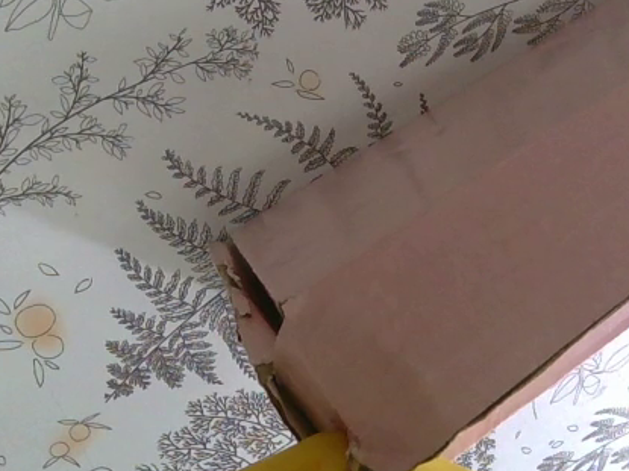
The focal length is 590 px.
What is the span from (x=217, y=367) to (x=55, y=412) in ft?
0.19

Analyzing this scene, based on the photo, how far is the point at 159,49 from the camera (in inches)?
7.87

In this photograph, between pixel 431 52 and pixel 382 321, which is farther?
pixel 431 52

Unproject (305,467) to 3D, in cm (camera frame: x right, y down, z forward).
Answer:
(-0.1, 3.1, 7.9)

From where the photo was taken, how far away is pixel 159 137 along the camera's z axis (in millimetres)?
204

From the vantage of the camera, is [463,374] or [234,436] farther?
[234,436]

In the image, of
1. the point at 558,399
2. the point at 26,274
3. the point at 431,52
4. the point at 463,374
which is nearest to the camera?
the point at 463,374

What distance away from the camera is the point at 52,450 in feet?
0.69

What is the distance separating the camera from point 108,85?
0.20m

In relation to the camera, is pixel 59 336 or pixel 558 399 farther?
pixel 558 399

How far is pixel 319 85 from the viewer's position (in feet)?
0.70

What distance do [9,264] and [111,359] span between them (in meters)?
0.05

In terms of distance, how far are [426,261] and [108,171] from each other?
13.1 centimetres

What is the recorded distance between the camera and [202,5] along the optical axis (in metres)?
0.20

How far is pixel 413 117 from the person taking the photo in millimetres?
223

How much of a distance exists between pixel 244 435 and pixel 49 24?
15.9 cm

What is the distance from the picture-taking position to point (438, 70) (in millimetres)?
223

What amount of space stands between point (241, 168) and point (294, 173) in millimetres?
19

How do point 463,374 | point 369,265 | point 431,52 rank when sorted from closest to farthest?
point 463,374
point 369,265
point 431,52

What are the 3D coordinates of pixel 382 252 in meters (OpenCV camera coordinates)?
(0.014, 0.003, 0.116)

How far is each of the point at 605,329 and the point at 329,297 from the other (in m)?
0.05

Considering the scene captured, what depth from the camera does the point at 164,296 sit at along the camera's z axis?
0.21 metres

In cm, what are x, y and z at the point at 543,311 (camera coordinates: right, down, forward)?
(3.9, 1.3, 9.8)
